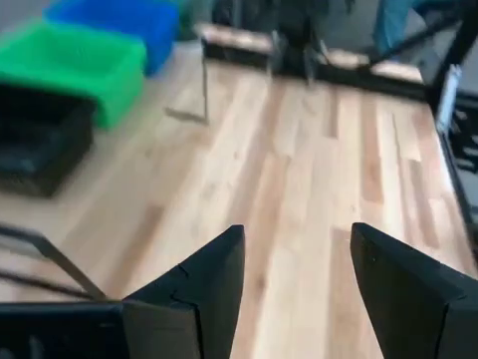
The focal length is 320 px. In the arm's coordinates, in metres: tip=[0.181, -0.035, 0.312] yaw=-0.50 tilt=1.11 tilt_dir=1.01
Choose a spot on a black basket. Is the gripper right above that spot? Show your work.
Black basket: at (18, 128)
Spot straight below the gripper: below the image
Gap right in the image ≈ -0.279 m
Gap up in the image ≈ 0.235 m
Image right, in the arm's axes = (cos(yaw), sin(yaw)) = (cos(-0.50), sin(-0.50)) = (0.878, -0.479)
Image up, in the arm's axes = (-sin(yaw), cos(yaw)) = (0.479, 0.878)
Move = gap right × image right + gap up × image up = -0.279 × (0.878, -0.479) + 0.235 × (0.479, 0.878) = (-0.132, 0.340) m
Target = tip + move = (0.181, -0.035) + (-0.132, 0.340) = (0.049, 0.305) m
Distance to move = √((-0.132)² + 0.340²) = 0.365 m
Lined up (within 0.02 m)? 0.365 ≥ 0.02, so no
